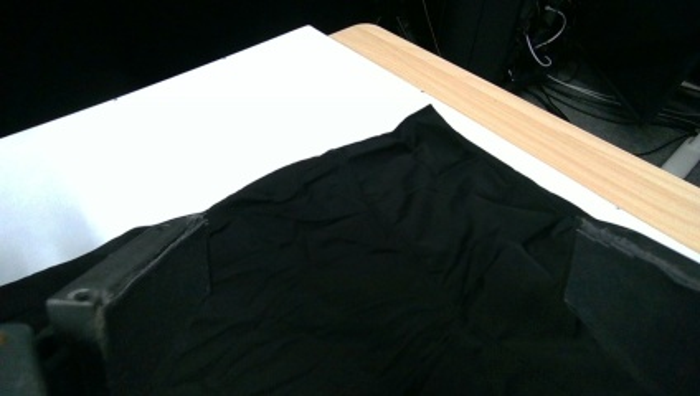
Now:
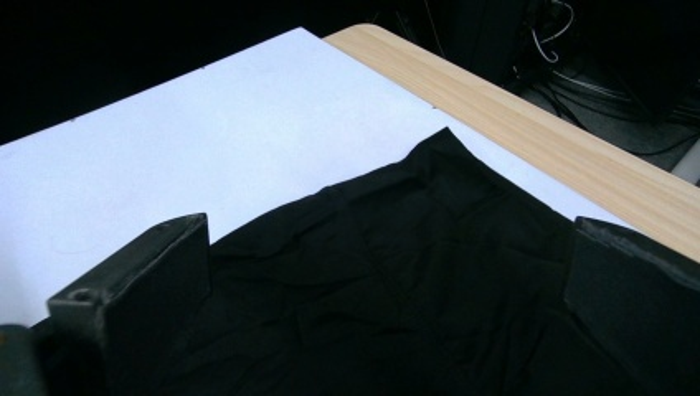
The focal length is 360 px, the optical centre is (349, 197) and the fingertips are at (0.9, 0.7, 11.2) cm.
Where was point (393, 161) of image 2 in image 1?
[386, 131]
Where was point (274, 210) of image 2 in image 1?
[289, 166]
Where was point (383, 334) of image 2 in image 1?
[374, 253]
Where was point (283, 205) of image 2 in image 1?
[295, 162]
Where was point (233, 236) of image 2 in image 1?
[254, 185]
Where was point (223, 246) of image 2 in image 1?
[246, 191]
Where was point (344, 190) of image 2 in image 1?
[345, 151]
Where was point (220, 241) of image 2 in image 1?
[244, 188]
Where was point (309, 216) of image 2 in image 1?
[317, 169]
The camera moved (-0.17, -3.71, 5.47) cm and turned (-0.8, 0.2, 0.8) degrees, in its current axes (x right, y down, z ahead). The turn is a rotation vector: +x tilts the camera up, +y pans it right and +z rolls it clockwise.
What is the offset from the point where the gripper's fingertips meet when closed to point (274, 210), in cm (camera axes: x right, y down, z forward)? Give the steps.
In image 1: (289, 166)
Lens distortion: small
Without the rotation = (289, 166) rotated by (0.8, -0.2, -0.8) degrees = (287, 162)
Disparity in y = 162 − 210 = -48 px
Pixels from centre = 162 − 197 = -35 px
Depth = (focal length × move down − pixels from centre × move ahead) ÷ disparity = (360 × (-3.71) − (-35) × 5.47) ÷ (-48) = (-1335.6 − (-191.45)) ÷ (-48) = -1144.15 ÷ (-48) = 23.8 cm
Right of the camera = (x − centre x) × depth ÷ focal length = (274 − 349) × 23.8 ÷ 360 = -5.0 cm
Down from the camera = (y − centre y) × depth ÷ focal length = (210 − 197) × 23.8 ÷ 360 = 0.9 cm
Offset = (right, down, depth) − fingertips = (-5.0, 0.9, 23.8) − (0.9, 0.7, 11.2) = (-5.9, 0.2, 12.6) cm
If I closed now, would that point be between the fingertips? no
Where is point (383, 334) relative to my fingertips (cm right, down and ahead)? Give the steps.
In image 1: (374, 253)
Lens distortion: small
Without the rotation = (374, 253) rotated by (0.8, -0.2, -0.8) degrees = (373, 248)
Disparity in y = 248 − 334 = -86 px
Pixels from centre = 248 − 197 = 51 px
Depth = (focal length × move down − pixels from centre × move ahead) ÷ disparity = (360 × (-3.71) − 51 × 5.47) ÷ (-86) = (-1335.6 − 278.97) ÷ (-86) = -1614.57 ÷ (-86) = 18.8 cm
Right of the camera = (x − centre x) × depth ÷ focal length = (383 − 349) × 18.8 ÷ 360 = 1.8 cm
Down from the camera = (y − centre y) × depth ÷ focal length = (334 − 197) × 18.8 ÷ 360 = 7.2 cm
Offset = (right, down, depth) − fingertips = (1.8, 7.2, 18.8) − (0.9, 0.7, 11.2) = (0.9, 6.5, 7.6) cm
If I closed now, would that point be between the fingertips? no
